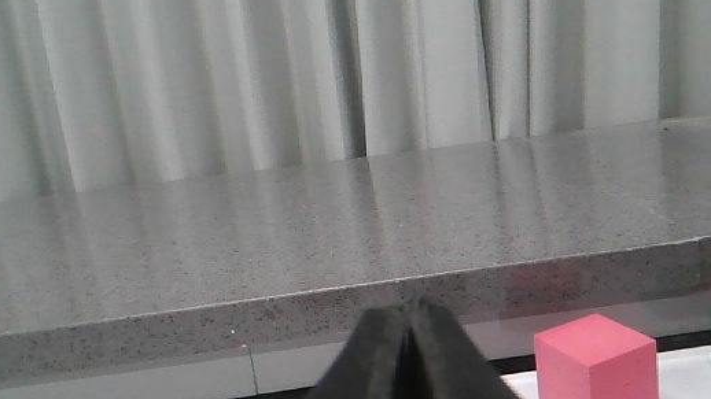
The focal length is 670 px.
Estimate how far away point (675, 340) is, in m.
0.580
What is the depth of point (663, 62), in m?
1.191
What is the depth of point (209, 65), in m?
1.178
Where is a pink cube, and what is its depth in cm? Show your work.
Pixel: (597, 362)
Opposite edges: (538, 382), (656, 374)
Apparent size = sqrt((656 - 538)^2 + (382 - 374)^2) = 118 px
True size: about 8.2 cm
Depth = focal length * true size / apparent size = 670 * 8.2 / 118 = 46.6 cm
